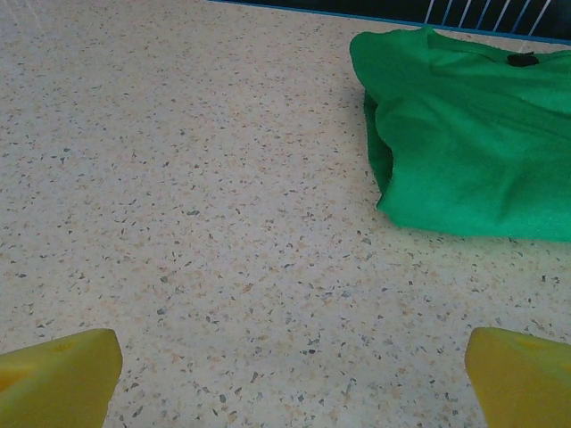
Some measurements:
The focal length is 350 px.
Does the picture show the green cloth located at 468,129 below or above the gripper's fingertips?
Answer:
above
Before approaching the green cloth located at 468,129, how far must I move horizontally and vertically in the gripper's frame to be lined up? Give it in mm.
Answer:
95 right / 32 up
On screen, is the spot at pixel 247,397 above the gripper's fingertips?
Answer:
no
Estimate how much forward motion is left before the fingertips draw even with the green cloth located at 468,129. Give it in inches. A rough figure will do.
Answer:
5
